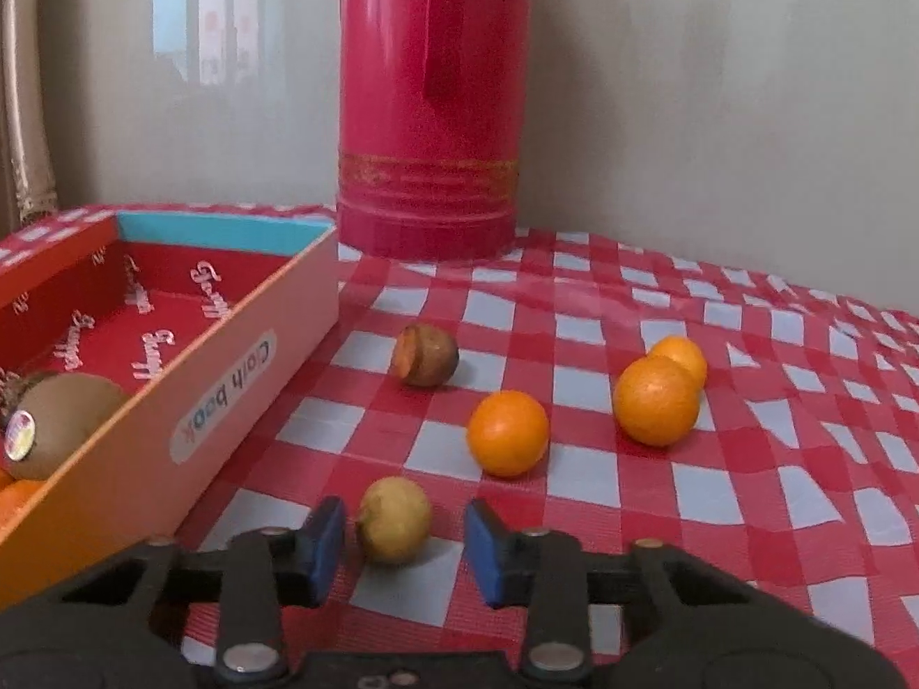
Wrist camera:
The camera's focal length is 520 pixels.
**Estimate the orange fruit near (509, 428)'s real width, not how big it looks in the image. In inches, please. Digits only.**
1.3

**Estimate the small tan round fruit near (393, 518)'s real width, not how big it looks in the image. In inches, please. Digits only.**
0.9

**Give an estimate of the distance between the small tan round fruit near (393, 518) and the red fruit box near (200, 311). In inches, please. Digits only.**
8.0

